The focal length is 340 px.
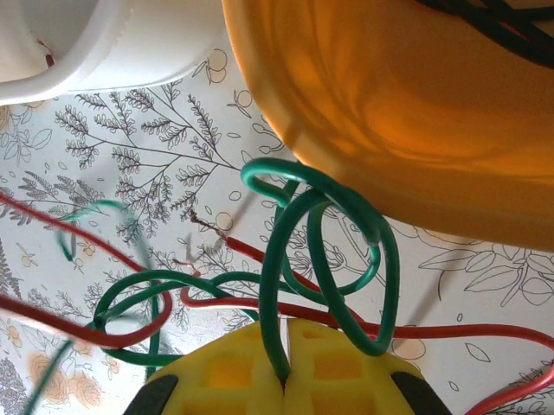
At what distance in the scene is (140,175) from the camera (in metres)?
0.17

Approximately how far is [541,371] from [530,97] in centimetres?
9.4

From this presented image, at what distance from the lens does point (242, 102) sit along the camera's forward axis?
5.50 inches

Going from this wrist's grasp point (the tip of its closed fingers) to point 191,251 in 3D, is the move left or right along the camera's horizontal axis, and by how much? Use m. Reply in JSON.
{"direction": "left", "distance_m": 0.044}

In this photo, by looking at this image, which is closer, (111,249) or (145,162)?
(145,162)

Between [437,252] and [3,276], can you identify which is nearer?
[437,252]

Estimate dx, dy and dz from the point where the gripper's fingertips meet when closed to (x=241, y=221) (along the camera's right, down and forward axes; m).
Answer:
(-0.018, -0.029, 0.058)

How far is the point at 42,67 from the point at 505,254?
0.732ft

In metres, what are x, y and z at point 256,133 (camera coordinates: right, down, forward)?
(-0.009, -0.031, 0.140)

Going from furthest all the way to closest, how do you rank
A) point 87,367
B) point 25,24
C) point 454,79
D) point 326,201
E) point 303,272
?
1. point 87,367
2. point 25,24
3. point 303,272
4. point 454,79
5. point 326,201

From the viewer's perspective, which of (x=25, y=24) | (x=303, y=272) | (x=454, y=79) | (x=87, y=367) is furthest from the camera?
(x=87, y=367)

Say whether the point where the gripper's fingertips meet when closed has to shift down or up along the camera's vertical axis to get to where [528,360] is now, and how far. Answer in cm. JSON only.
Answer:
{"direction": "down", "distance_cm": 1.9}

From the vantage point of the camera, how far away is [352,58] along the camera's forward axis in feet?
0.36

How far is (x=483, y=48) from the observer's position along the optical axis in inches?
4.01

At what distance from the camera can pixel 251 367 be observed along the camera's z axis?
69mm

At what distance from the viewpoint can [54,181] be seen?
0.637ft

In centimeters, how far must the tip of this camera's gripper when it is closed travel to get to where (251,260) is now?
6.3

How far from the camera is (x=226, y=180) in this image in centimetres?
15.0

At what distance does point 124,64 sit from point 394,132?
0.09 meters

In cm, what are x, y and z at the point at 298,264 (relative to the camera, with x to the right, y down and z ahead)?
(0.8, 2.4, 14.6)

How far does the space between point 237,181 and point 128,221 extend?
7.1 centimetres

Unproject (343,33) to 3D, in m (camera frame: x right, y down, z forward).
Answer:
(0.020, -0.056, 0.108)

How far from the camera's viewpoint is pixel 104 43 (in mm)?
87

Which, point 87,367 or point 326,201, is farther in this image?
point 87,367

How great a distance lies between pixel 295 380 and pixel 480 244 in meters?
0.09

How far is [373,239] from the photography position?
0.07m
